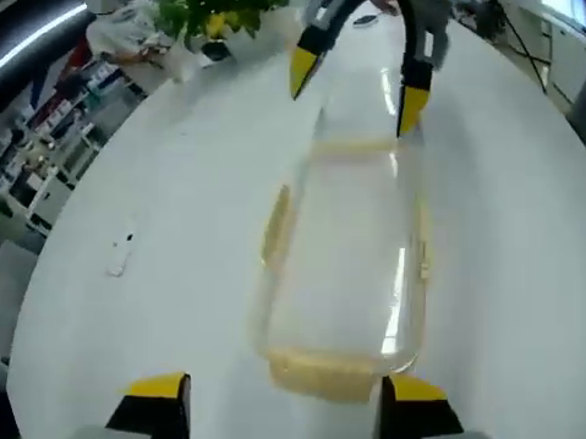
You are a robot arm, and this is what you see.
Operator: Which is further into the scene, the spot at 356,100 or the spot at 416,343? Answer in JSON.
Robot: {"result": "spot at 356,100"}
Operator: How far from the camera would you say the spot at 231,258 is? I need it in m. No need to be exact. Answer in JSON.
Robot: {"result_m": 0.21}
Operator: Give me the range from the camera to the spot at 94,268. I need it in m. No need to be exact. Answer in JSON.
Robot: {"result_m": 0.30}
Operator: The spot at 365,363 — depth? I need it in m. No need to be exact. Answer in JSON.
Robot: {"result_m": 0.13}
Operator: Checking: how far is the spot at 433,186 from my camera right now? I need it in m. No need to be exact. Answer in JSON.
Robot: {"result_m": 0.19}
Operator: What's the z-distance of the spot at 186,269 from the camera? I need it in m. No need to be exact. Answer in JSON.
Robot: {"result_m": 0.22}
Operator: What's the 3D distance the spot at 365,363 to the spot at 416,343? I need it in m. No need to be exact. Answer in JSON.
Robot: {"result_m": 0.03}
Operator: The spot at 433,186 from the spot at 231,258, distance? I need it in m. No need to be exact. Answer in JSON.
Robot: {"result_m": 0.18}
